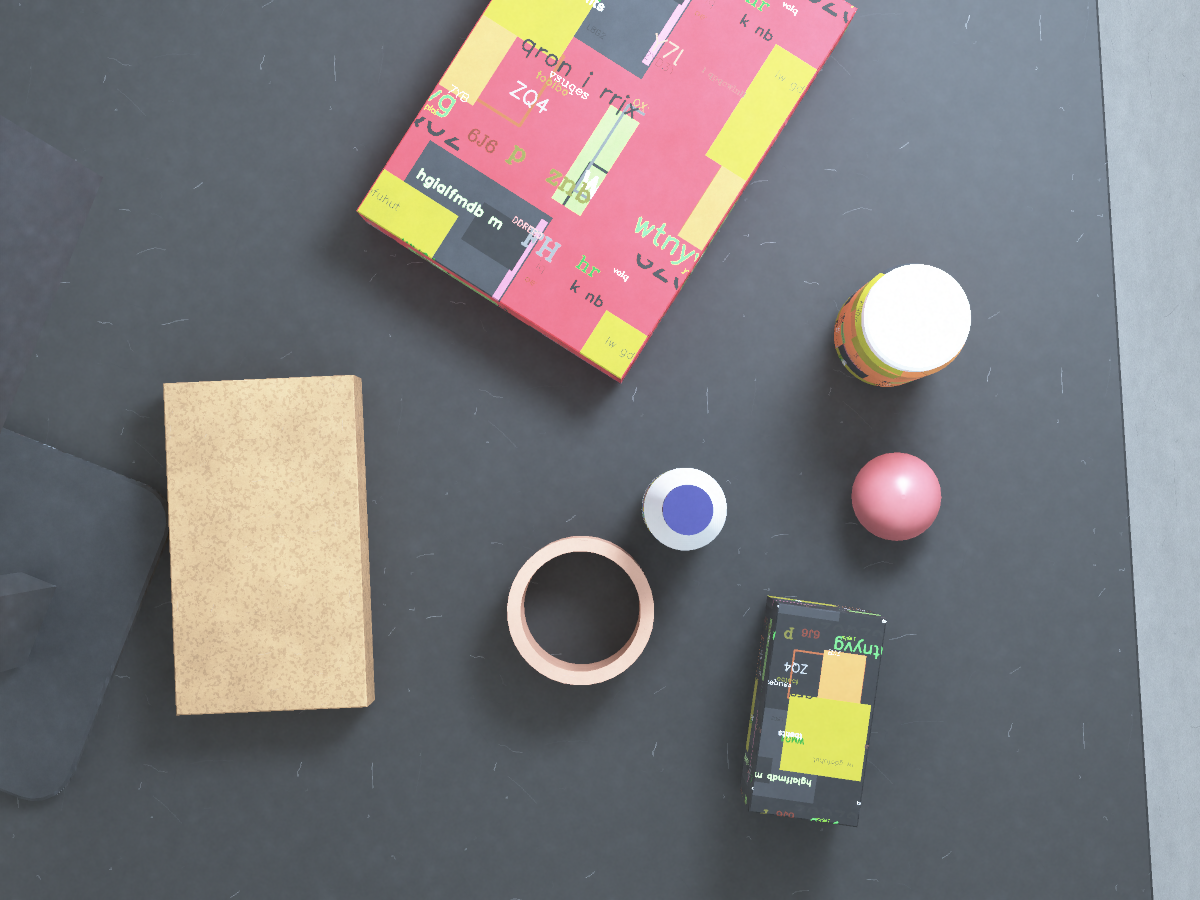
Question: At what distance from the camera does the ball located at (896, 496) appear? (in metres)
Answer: About 1.130 m

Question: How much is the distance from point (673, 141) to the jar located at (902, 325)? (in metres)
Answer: About 0.196 m

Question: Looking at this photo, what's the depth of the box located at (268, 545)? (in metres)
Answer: About 1.149 m

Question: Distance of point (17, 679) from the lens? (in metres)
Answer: About 1.178 m

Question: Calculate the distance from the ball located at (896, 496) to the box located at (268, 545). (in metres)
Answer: About 0.398 m

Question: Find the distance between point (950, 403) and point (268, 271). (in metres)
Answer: About 0.458 m

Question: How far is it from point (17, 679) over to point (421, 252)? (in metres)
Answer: About 0.385 m

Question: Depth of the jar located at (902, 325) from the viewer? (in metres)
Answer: About 1.061 m

